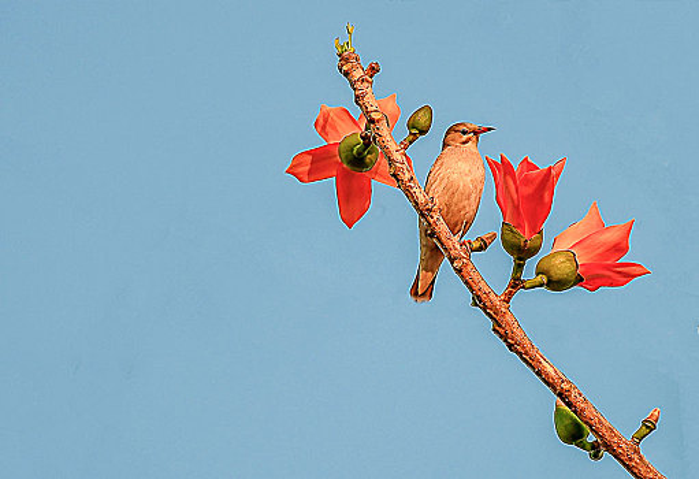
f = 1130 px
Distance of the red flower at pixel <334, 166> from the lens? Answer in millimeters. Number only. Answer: 1176
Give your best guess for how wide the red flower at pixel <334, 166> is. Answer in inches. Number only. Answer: 4.7
